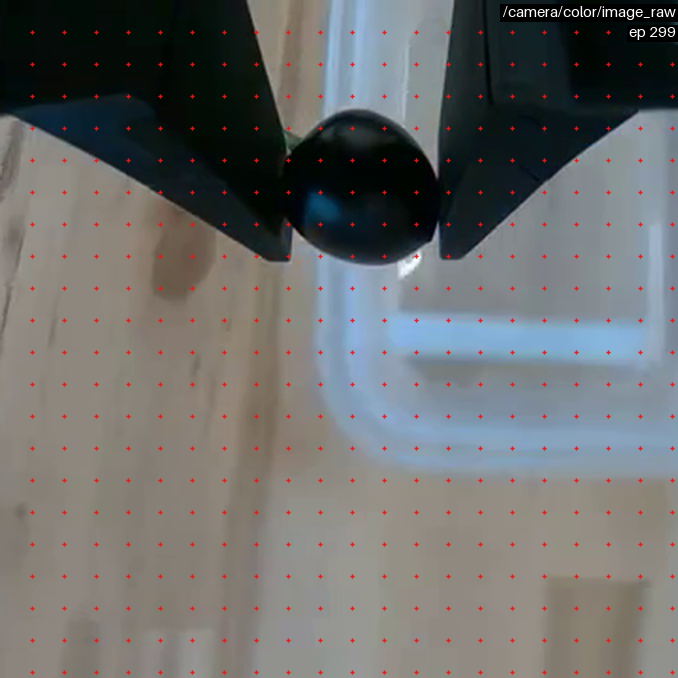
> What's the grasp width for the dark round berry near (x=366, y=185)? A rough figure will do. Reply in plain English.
Probably around 2cm.
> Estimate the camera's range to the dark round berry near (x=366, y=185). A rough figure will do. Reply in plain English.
The camera is 9cm from the dark round berry near (x=366, y=185).
